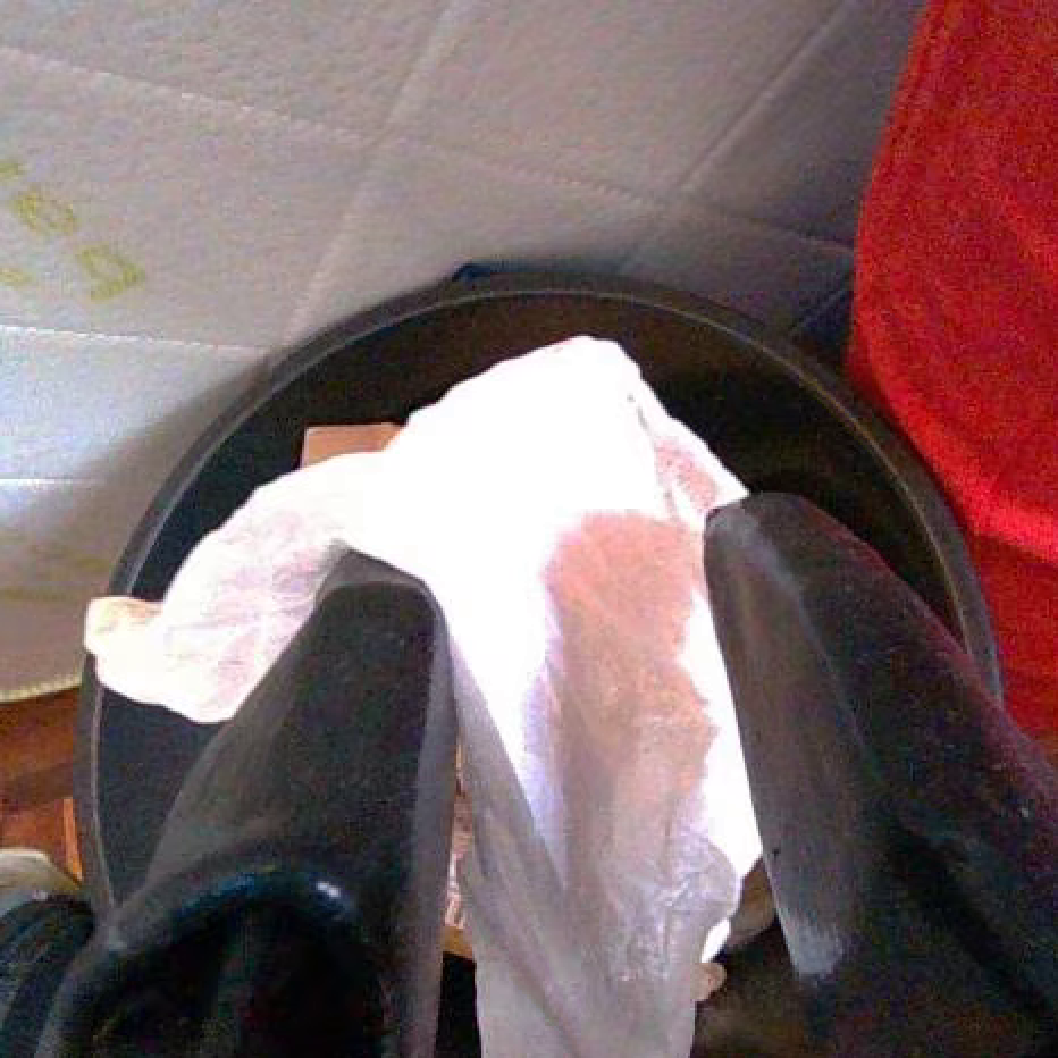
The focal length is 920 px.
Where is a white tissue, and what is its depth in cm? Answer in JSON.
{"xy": [536, 591], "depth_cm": 10.3}
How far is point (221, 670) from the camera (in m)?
0.107
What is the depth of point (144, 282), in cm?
27.2
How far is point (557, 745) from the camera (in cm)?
10.2
